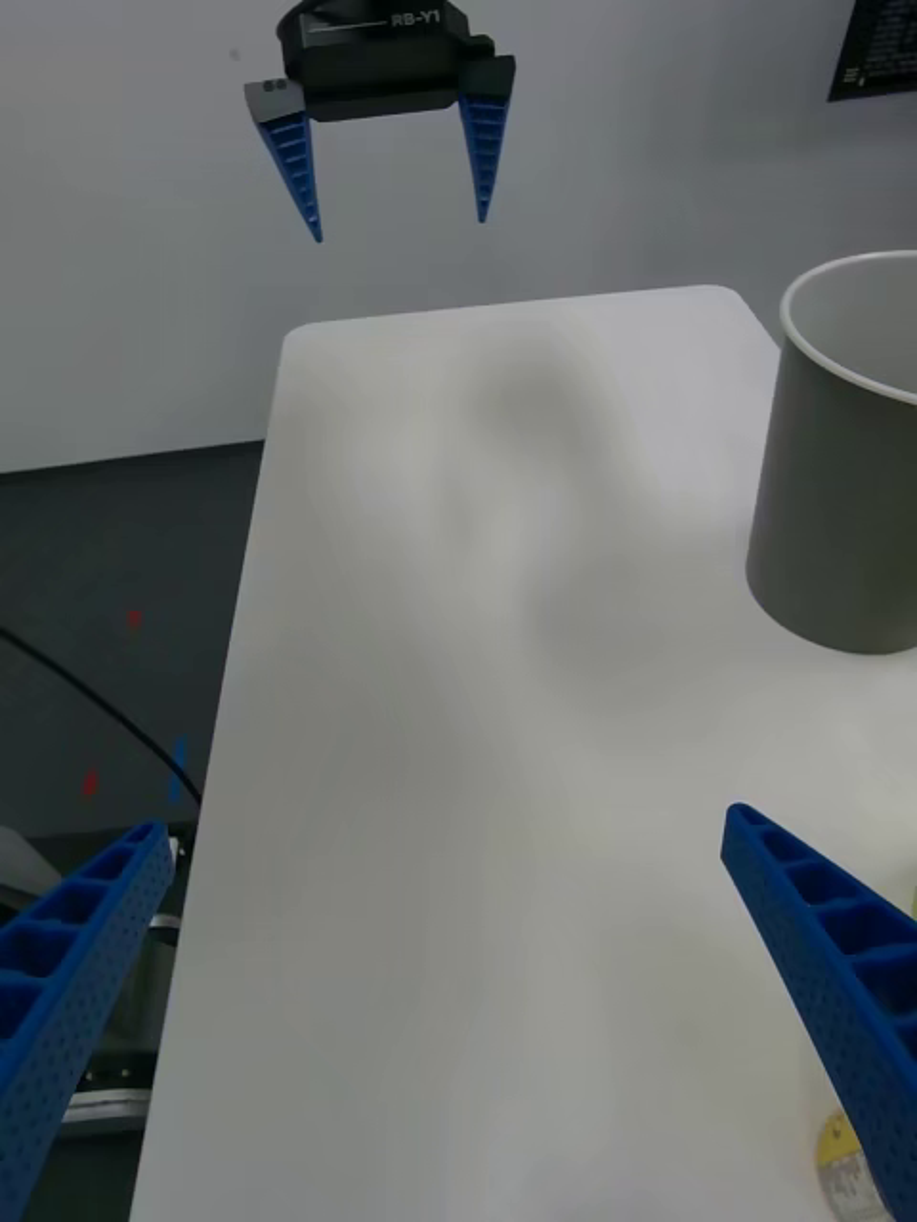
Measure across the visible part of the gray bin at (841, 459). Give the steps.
Physical span: about 27.9 cm
Edge pixels: (831, 262), (831, 648)
Span in pixels = 648 - 262 = 386 px
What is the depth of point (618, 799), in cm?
50.6
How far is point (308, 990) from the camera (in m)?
0.431
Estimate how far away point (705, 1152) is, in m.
0.370
